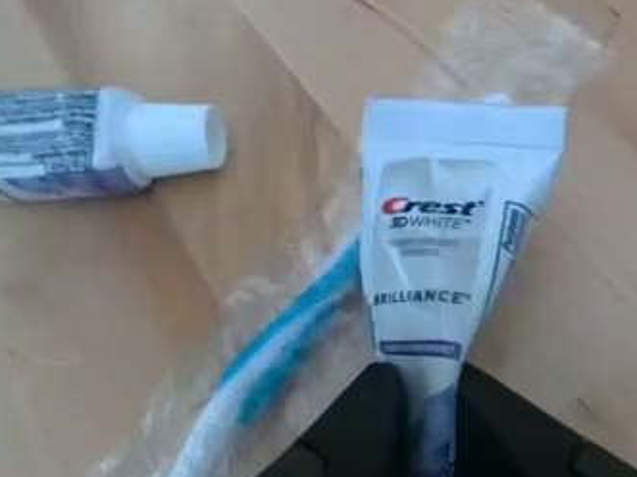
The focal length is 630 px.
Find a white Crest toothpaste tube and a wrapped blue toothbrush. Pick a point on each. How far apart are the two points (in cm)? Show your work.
White Crest toothpaste tube: pixel (443, 254), depth ≈ 10.7 cm
Wrapped blue toothbrush: pixel (262, 358), depth ≈ 12.4 cm
Difference in the image plane ≈ 3.9 cm
Depth difference = 12.4 − 10.7 = 1.7 cm
Distance = √(difference in the image plane² + depth difference²) = √(3.9² + 1.7²) = 4.3 cm
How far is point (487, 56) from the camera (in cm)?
14.8
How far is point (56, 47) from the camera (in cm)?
18.3
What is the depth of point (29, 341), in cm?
14.9
